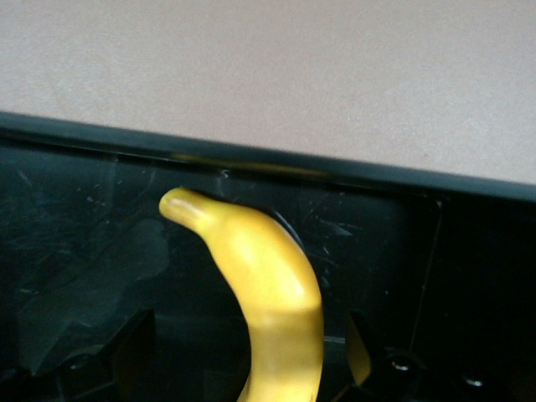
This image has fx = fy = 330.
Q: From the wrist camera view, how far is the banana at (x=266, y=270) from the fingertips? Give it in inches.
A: 1.6 inches
